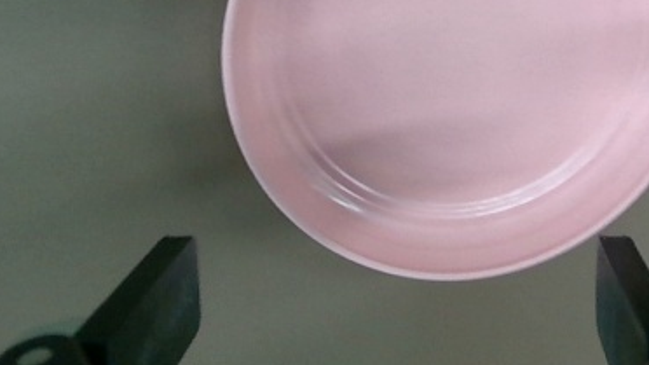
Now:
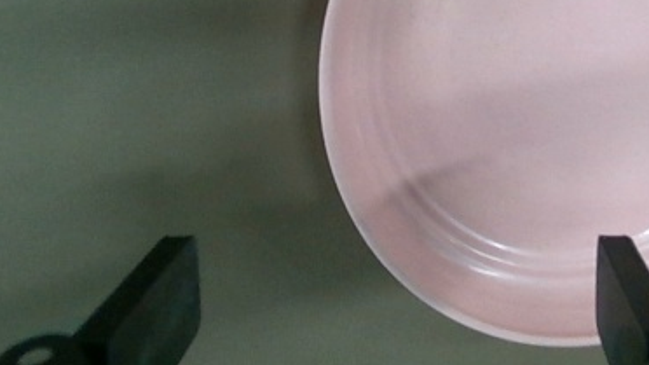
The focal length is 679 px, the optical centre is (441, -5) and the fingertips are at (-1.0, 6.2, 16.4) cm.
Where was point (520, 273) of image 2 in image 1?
[407, 221]
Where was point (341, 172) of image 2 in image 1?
[243, 134]
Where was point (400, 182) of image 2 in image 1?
[301, 144]
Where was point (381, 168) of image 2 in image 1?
[283, 131]
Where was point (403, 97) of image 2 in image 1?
[303, 75]
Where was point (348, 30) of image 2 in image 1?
[249, 22]
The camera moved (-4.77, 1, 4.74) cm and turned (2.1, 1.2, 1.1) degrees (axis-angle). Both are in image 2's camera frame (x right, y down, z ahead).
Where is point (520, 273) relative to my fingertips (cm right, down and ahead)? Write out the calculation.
Same point in image 1: (407, 221)
Lens distortion: small
With the camera's turn undone = (407, 221) rotated by (-2.1, -1.2, -1.1) degrees = (397, 250)
Shift in x = 397 - 520 = -123 px
Pixels from centre = 397 - 441 = -44 px
Depth = (focal length * move right - pixels from centre * move ahead) / shift = (679 * (-4.77) - (-44) * 4.74) / (-123) = (-3238.83 - (-208.56)) / (-123) = -3030.27 / (-123) = 24.6 cm
Right of the camera = (x - centre x) * depth / focal length = (520 - 441) * 24.6 / 679 = 2.9 cm
Down from the camera = (y - centre y) * depth / focal length = (273 - (-5)) * 24.6 / 679 = 10.1 cm
From the fingertips = (right, down, depth) - fingertips = (2.9, 10.1, 24.6) - (-1.0, 6.2, 16.4) = (3.9, 3.9, 8.2) cm
If I closed now, would that point be between the fingertips? no
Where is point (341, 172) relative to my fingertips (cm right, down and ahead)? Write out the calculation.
Same point in image 1: (243, 134)
Lens distortion: small
With the camera's turn undone = (243, 134) rotated by (-2.1, -1.2, -1.1) degrees = (229, 165)
Shift in x = 229 - 341 = -112 px
Pixels from centre = 229 - 441 = -212 px
Depth = (focal length * move right - pixels from centre * move ahead) / shift = (679 * (-4.77) - (-212) * 4.74) / (-112) = (-3238.83 - (-1004.88)) / (-112) = -2233.95 / (-112) = 19.9 cm
Right of the camera = (x - centre x) * depth / focal length = (341 - 441) * 19.9 / 679 = -2.9 cm
Down from the camera = (y - centre y) * depth / focal length = (172 - (-5)) * 19.9 / 679 = 5.2 cm
From the fingertips = (right, down, depth) - fingertips = (-2.9, 5.2, 19.9) - (-1.0, 6.2, 16.4) = (-1.9, -1.0, 3.5) cm
If I closed now, would that point be between the fingertips? no
